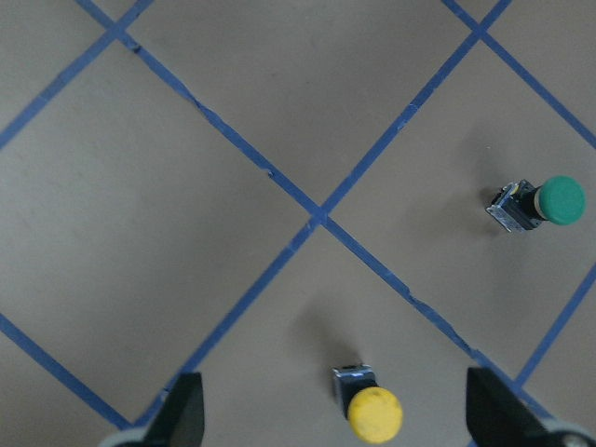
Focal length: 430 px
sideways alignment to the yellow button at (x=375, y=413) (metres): right by 0.04
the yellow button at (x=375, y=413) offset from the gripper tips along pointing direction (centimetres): 13
